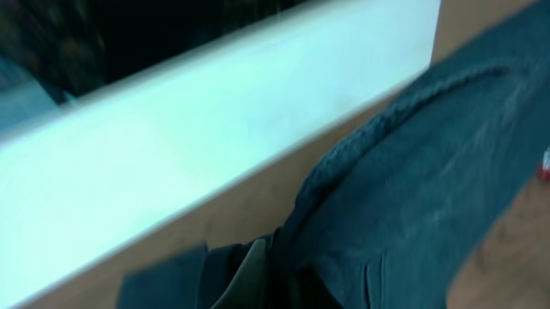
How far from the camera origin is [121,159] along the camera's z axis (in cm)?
63.6

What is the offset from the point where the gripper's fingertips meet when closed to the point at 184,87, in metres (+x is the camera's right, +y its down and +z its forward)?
(-0.209, -0.186, 0.537)

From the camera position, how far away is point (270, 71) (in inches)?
28.65

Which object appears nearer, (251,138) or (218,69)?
(218,69)

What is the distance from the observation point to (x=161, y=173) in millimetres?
704

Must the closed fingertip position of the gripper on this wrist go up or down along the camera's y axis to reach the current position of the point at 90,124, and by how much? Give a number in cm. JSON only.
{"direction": "up", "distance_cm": 9.8}

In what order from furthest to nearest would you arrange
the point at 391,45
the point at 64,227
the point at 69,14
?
the point at 391,45 → the point at 64,227 → the point at 69,14

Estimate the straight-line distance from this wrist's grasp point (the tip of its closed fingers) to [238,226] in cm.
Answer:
66.5

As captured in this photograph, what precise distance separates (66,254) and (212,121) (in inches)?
19.36

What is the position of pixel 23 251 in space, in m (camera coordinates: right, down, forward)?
(-0.576, 0.219, 0.629)

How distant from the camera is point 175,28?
61.1cm

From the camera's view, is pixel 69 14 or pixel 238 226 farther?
pixel 238 226

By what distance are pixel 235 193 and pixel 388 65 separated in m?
0.67

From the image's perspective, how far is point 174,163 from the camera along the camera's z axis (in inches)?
27.92

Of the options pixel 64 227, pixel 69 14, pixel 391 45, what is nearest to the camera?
pixel 69 14

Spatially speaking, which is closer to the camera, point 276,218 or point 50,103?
point 50,103

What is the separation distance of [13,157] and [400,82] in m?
1.13

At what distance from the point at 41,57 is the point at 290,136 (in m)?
0.62

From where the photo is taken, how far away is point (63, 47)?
0.52 metres

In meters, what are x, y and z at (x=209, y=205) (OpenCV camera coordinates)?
(-0.195, 0.146, 0.805)

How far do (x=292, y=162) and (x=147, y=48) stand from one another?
49.3 cm

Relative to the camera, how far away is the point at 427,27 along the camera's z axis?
3.099 feet

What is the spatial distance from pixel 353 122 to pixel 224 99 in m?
0.46

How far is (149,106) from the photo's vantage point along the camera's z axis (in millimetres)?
612

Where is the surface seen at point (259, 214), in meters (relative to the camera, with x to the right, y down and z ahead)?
(-0.045, 0.158, 0.749)

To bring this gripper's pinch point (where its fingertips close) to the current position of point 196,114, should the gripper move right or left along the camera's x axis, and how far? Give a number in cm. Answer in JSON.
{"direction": "left", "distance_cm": 19.5}

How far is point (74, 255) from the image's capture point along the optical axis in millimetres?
698
